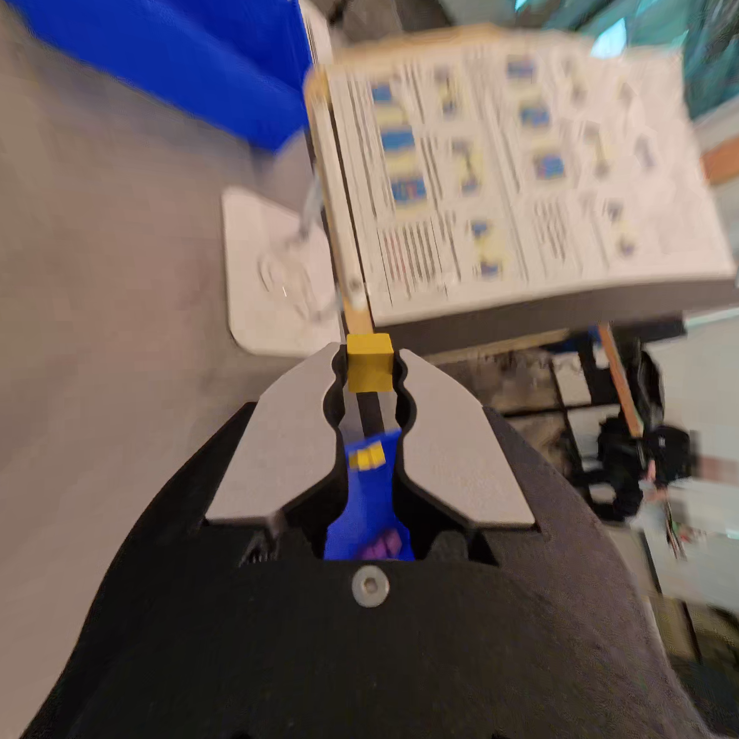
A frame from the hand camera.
Input: So which is further, pixel x=587, y=439 or pixel x=461, y=160?
Output: pixel x=587, y=439
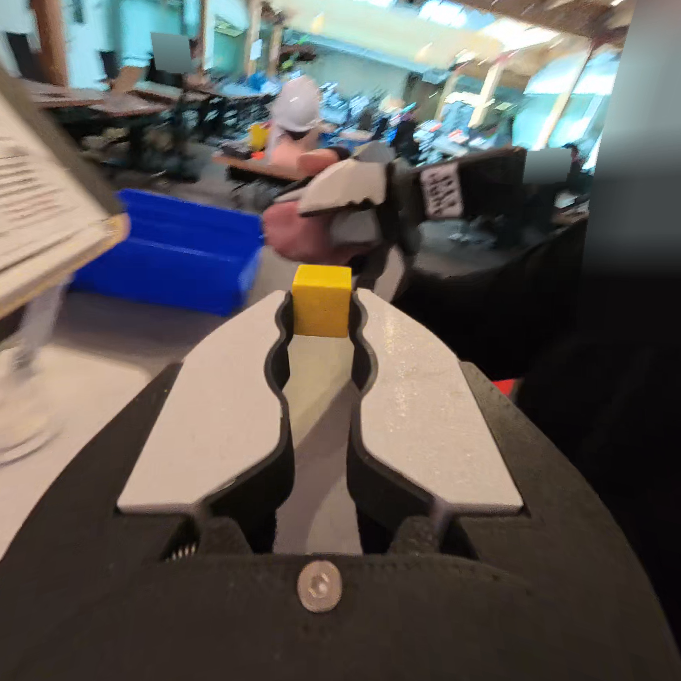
Input: So which is further, pixel x=102, y=116 or pixel x=456, y=592?
Output: pixel x=102, y=116
